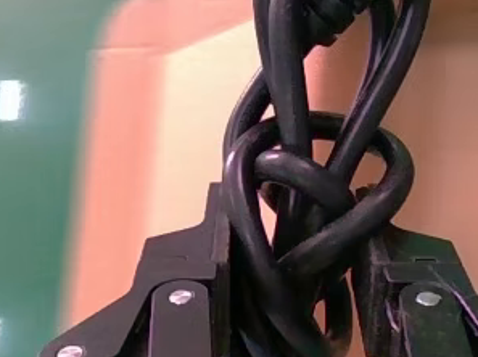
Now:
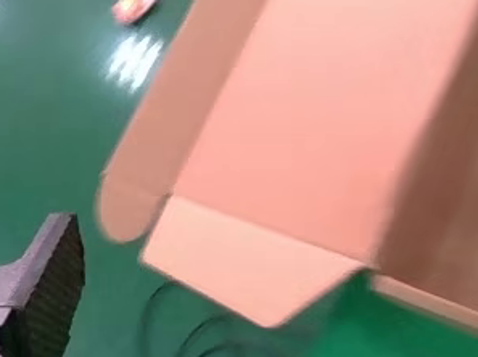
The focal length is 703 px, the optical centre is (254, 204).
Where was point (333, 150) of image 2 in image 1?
hidden
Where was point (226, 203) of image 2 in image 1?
out of view
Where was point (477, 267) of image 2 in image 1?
out of view
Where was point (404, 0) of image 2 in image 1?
hidden
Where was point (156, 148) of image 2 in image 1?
hidden
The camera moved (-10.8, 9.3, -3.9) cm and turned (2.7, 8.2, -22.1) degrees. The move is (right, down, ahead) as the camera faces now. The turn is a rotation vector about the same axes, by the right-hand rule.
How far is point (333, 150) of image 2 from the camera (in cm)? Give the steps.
Match in image 1: hidden, so can't triangulate
Depth: about 36.5 cm
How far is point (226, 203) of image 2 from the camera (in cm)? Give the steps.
Match in image 1: out of view, so can't triangulate
Depth: about 39.1 cm
